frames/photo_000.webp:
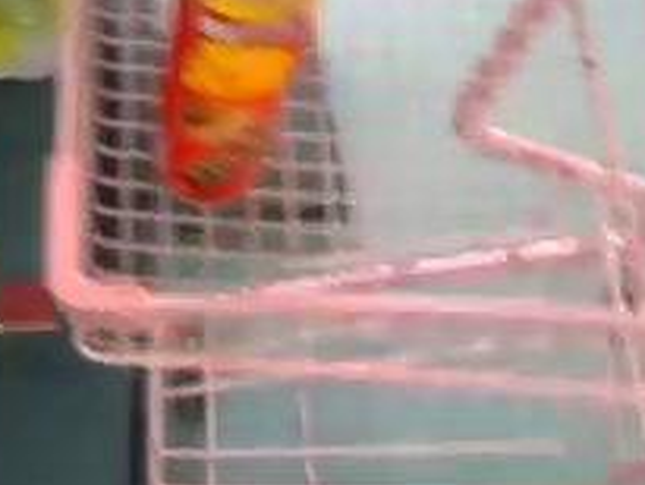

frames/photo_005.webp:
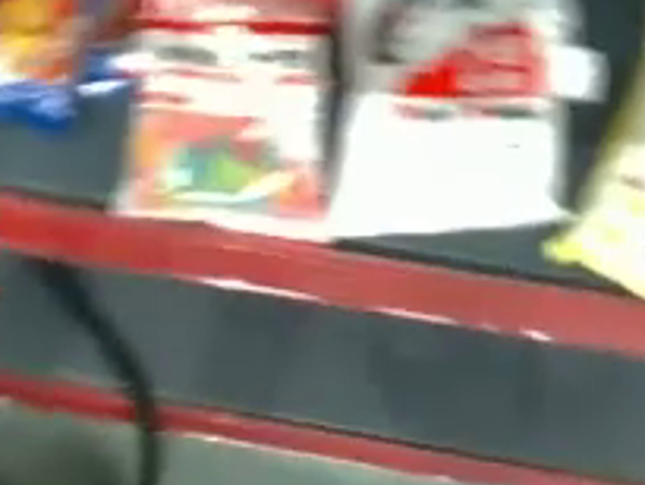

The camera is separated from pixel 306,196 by 61.5 cm.
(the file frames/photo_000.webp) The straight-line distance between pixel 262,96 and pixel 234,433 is 68.4 cm.
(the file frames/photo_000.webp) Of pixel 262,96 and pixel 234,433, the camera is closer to pixel 262,96.
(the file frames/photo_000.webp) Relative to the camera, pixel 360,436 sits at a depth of 115.7 cm.
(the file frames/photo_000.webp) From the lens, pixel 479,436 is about 116.3 cm away.
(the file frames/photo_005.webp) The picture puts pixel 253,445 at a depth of 107.7 cm.
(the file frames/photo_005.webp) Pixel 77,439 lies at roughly 107.0 cm from the camera.
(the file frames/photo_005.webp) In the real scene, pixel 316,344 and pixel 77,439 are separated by 28.1 cm, point to point.
